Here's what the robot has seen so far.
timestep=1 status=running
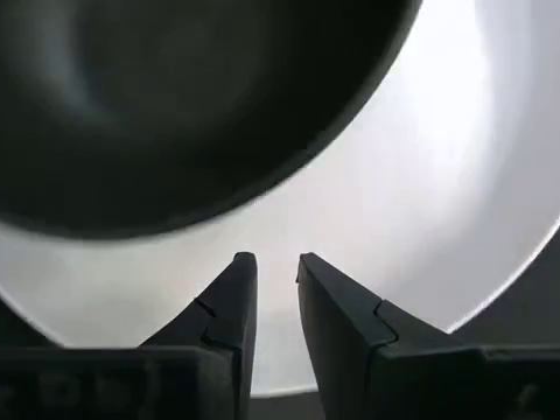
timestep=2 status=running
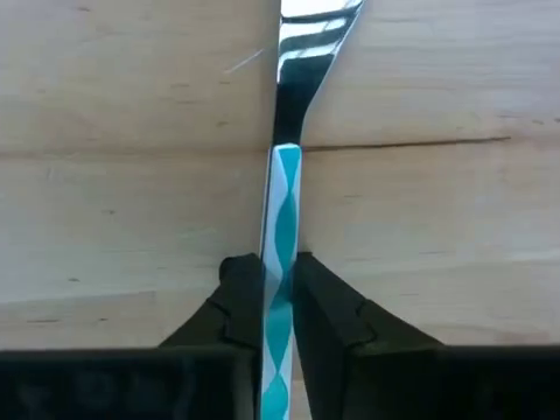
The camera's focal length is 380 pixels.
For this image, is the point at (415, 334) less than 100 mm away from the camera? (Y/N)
Y
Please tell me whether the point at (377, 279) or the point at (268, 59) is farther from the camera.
The point at (377, 279)
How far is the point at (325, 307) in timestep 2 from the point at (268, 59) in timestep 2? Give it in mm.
55 mm
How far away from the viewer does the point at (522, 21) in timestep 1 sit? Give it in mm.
147 mm
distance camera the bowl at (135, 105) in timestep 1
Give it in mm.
171 mm
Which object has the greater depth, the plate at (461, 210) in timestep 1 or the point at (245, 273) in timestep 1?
The plate at (461, 210) in timestep 1
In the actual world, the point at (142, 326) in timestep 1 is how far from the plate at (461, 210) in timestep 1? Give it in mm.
140 mm
